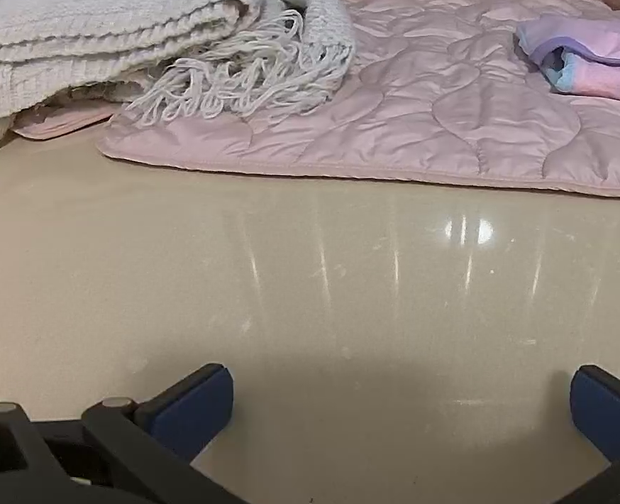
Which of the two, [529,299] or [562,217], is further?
[562,217]

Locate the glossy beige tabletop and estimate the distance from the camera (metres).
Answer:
(376, 286), 0.193 metres

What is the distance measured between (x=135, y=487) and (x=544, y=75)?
0.352 m

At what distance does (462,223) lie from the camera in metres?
0.218

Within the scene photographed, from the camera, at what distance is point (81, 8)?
0.319 metres

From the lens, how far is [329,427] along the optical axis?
0.148 meters

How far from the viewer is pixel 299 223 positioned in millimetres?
230

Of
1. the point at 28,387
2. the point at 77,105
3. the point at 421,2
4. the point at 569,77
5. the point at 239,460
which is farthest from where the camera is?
the point at 421,2

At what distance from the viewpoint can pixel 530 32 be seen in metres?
0.352

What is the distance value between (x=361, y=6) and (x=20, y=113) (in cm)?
34.8

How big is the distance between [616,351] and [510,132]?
0.148 meters

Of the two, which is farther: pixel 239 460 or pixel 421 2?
pixel 421 2

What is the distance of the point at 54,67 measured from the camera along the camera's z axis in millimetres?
318

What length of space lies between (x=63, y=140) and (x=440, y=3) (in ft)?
1.345

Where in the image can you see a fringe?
(213,73)

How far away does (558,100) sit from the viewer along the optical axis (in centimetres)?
29.7

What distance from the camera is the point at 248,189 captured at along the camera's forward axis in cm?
25.7

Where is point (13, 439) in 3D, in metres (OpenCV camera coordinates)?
(-0.055, 0.033, 0.081)

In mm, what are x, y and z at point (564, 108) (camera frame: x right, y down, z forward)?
(151, -87, 285)
